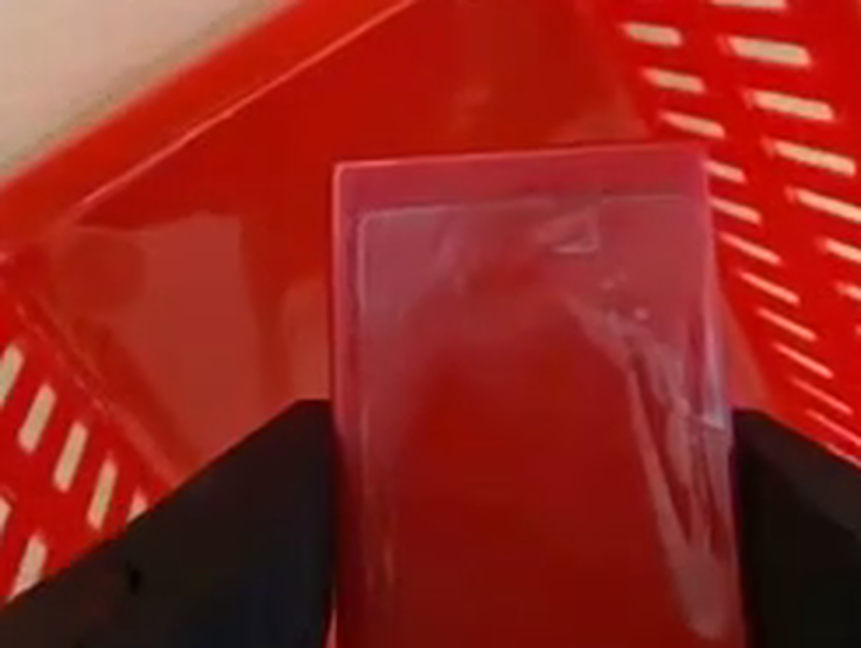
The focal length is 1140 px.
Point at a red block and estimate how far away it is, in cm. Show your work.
Pixel: (537, 457)
Endpoints: (343, 519), (734, 493)
Size in pixels = sqrt((734 - 343)^2 + (519 - 493)^2) = 392 px
Real size: about 3.2 cm
Depth = focal length * real size / size in pixels = 1140 * 3.2 / 392 = 9.3 cm
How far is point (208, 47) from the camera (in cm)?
15.0
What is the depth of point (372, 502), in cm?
9.1
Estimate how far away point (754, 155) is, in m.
0.139
